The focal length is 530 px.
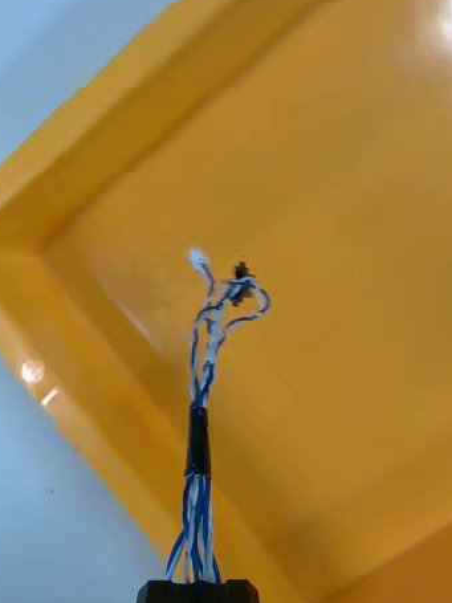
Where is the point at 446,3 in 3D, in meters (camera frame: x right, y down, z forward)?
(0.105, -0.142, 0.264)

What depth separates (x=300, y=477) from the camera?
0.964 feet

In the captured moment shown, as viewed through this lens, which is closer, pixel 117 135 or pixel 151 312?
pixel 117 135

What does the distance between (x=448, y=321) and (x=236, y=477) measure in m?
0.14

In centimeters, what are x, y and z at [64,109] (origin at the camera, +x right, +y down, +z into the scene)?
(-6.9, -8.2, 22.6)

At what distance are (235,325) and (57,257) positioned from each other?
0.355ft

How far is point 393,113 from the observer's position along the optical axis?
0.888 feet

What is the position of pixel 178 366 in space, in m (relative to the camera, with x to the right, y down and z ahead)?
(-0.027, 0.037, 0.295)

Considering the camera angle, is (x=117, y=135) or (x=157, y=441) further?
(x=157, y=441)

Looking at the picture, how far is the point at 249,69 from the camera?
10.86 inches

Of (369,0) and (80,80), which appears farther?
(80,80)

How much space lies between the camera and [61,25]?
0.29 m

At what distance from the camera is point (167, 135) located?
28.3 cm

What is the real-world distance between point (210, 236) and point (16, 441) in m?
0.17

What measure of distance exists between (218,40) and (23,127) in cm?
12.4

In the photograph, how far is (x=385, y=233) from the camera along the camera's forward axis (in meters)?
0.28

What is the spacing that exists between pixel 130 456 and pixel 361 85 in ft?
0.71

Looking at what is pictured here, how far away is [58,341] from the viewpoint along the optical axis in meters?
0.26

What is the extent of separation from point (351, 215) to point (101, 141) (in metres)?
0.13

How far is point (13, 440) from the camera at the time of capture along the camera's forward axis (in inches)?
12.37

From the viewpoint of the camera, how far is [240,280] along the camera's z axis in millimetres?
284
